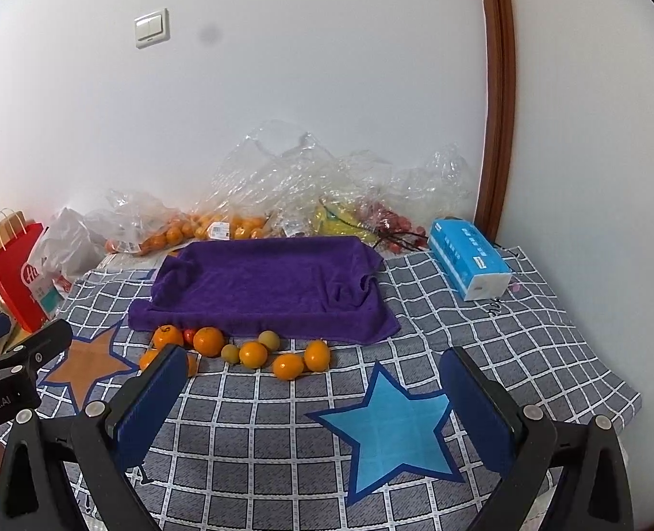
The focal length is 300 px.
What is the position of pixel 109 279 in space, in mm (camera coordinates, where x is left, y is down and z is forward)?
(443, 30, 483)

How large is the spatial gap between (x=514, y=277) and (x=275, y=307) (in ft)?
1.440

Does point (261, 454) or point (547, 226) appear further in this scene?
point (547, 226)

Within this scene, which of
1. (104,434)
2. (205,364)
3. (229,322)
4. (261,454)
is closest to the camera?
(104,434)

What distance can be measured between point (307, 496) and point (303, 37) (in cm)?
73.9

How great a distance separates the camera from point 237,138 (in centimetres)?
58.9

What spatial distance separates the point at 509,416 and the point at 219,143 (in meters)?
0.677

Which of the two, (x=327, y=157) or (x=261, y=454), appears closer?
(x=261, y=454)

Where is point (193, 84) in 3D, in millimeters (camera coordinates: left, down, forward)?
(288, -397, 508)

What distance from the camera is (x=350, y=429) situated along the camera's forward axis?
0.270 meters

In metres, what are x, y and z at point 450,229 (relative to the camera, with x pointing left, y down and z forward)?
(-0.216, -0.063, 0.483)

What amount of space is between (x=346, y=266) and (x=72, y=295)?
1.861 feet

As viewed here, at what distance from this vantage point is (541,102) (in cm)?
42.6

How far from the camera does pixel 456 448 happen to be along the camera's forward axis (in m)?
0.240

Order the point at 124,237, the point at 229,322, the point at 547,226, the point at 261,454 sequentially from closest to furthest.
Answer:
1. the point at 261,454
2. the point at 229,322
3. the point at 124,237
4. the point at 547,226

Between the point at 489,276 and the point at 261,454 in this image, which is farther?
the point at 489,276

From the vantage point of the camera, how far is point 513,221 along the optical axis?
61.4cm

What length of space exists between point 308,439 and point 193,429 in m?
0.124

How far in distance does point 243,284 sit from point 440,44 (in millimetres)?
662

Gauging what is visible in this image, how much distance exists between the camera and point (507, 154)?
1.904 ft

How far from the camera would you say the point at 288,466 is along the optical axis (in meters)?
0.237

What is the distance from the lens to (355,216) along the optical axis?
1.876 feet

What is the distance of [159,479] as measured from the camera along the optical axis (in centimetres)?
20.5
